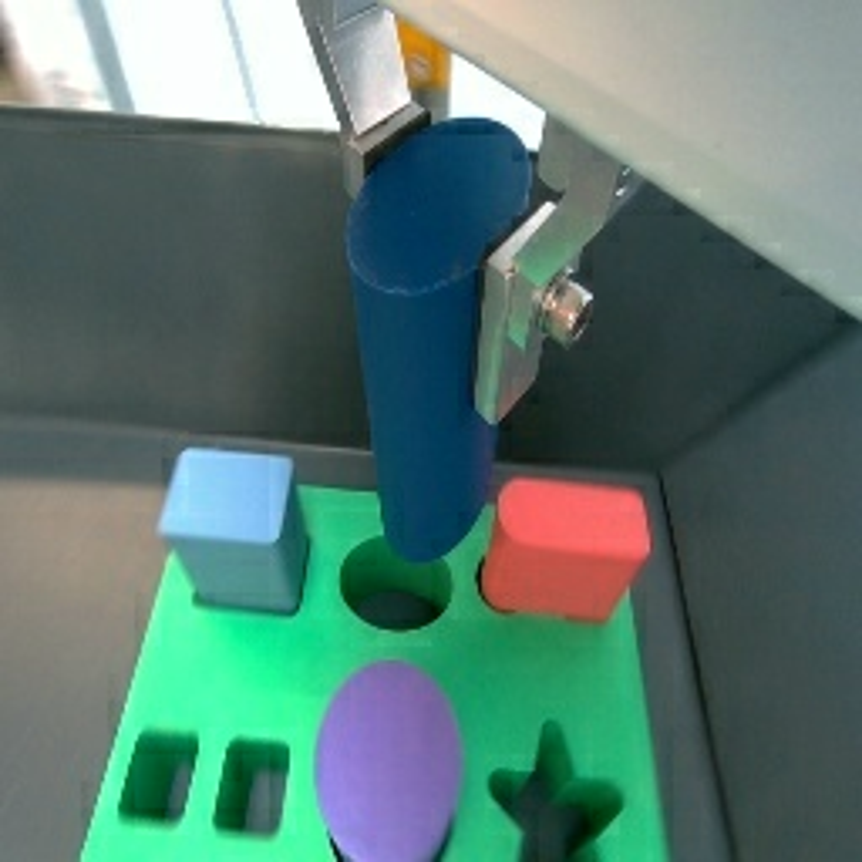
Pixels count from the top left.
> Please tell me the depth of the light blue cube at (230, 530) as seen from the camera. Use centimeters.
Approx. 21.1 cm
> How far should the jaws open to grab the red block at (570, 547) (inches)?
Approx. 2.4 in
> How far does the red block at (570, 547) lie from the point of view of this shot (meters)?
Approx. 0.215 m
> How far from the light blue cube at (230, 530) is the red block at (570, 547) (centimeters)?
Approx. 13.8 cm
